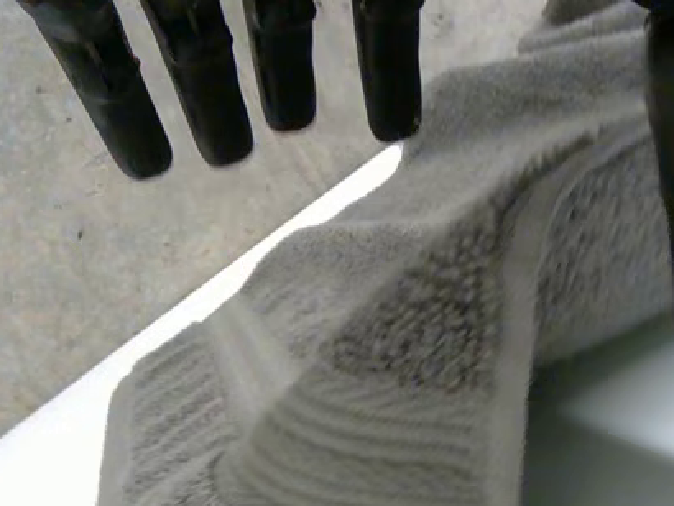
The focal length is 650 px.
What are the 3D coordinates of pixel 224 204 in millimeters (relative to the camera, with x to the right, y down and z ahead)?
(-106, -45, 632)

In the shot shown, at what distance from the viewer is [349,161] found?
674 millimetres

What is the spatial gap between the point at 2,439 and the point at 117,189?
235 millimetres

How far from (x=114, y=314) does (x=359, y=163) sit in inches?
11.00

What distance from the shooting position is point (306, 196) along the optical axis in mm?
661

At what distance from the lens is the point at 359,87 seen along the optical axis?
0.671m

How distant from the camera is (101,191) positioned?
595mm

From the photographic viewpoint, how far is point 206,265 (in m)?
0.629

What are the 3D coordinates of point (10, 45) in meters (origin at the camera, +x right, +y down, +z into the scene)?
(-0.264, -0.168, 0.565)

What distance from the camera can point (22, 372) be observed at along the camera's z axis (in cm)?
57.9

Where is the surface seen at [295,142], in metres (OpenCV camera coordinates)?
(-0.040, -0.108, 0.656)

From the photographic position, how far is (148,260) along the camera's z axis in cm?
61.1

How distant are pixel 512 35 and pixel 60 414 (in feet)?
1.964

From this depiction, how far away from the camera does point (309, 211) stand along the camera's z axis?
2.098ft

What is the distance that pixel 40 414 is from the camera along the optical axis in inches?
22.22
